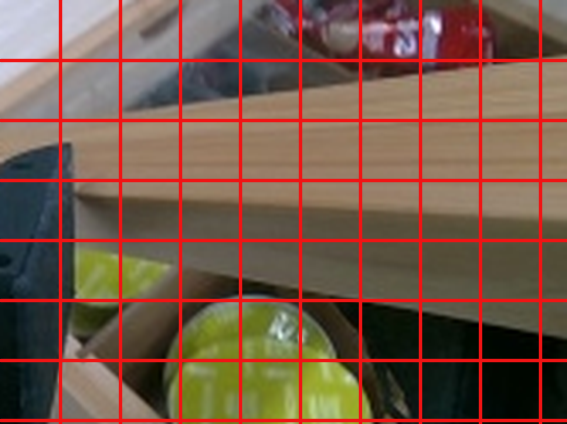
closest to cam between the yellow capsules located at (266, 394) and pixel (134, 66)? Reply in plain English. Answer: Comparing the yellow capsules located at (266, 394) with pixel (134, 66), the nearer to the camera is the yellow capsules located at (266, 394).
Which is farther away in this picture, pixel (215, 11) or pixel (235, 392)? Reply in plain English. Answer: Comparing pixel (215, 11) with pixel (235, 392), the object at greater depth is pixel (215, 11).
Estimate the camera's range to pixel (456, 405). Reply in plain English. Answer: In this image, the depth of pixel (456, 405) is roughly 8.2 cm.
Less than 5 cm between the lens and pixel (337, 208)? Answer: no
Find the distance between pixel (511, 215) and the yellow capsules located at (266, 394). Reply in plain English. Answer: The direct distance between pixel (511, 215) and the yellow capsules located at (266, 394) works out to 15.0 cm.
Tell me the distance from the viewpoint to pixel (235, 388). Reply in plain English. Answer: Pixel (235, 388) sits 20.7 cm from the camera.
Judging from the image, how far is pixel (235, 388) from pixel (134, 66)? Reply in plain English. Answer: The real-world distance between pixel (235, 388) and pixel (134, 66) is approximately 11.9 cm.
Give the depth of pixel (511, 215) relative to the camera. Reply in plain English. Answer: The range from the camera to pixel (511, 215) is 6.5 cm.
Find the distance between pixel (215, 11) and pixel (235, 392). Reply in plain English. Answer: The distance from pixel (215, 11) to pixel (235, 392) is 14.7 cm.
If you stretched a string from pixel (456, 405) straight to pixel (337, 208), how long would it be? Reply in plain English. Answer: The 3D distance between pixel (456, 405) and pixel (337, 208) comes to 2.5 cm.
